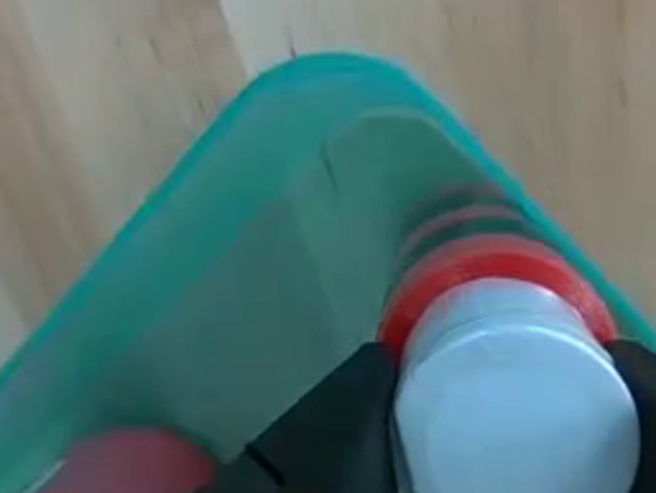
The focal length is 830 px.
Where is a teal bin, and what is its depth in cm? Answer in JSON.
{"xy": [223, 305], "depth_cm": 19.3}
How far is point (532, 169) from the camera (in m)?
0.181
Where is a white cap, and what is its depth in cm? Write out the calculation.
Position in the image: (519, 427)
Endpoints: (396, 421), (636, 421)
Size in pixels = 636 − 396 = 240 px
Real size ≈ 2.5 cm
Distance from the camera = focal length × real size ÷ size in pixels = 830 × 2.5 ÷ 240 = 8.6 cm
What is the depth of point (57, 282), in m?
0.195
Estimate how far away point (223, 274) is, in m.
0.192
